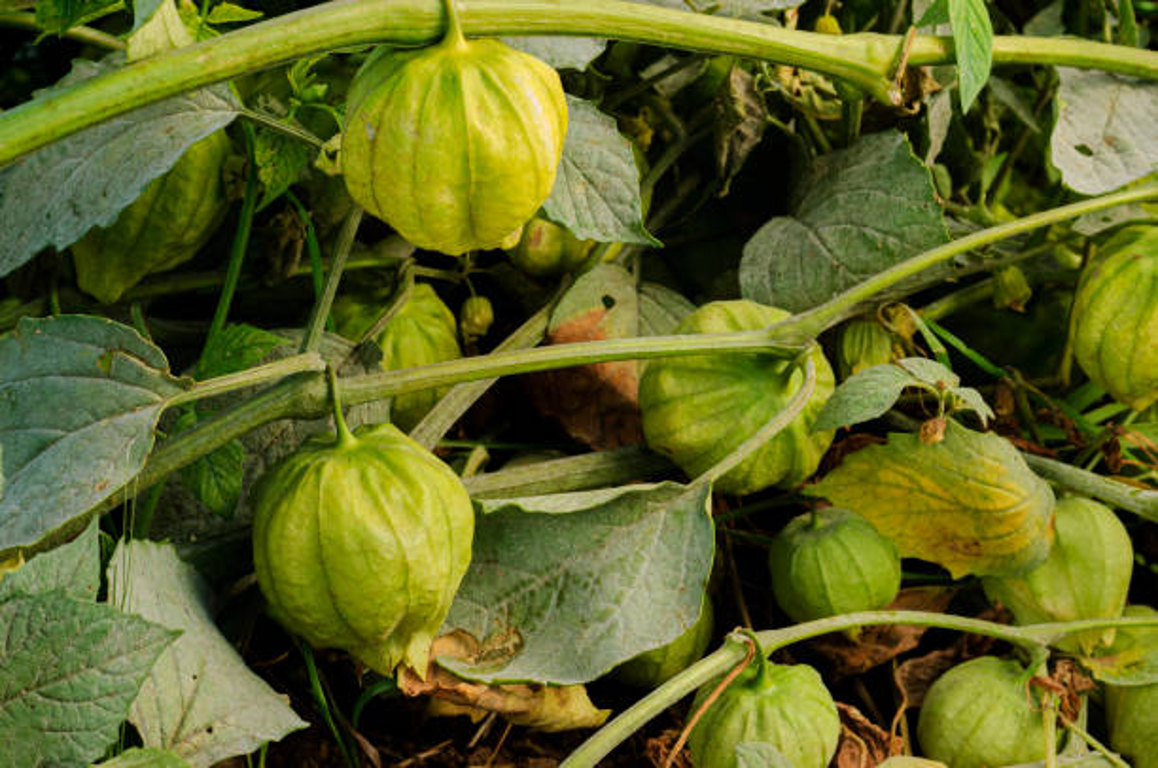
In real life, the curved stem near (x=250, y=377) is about 3.2 centimeters long.
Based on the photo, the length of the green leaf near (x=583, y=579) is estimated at 6.2 centimeters.
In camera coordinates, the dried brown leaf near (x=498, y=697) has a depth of 39.1 centimeters.
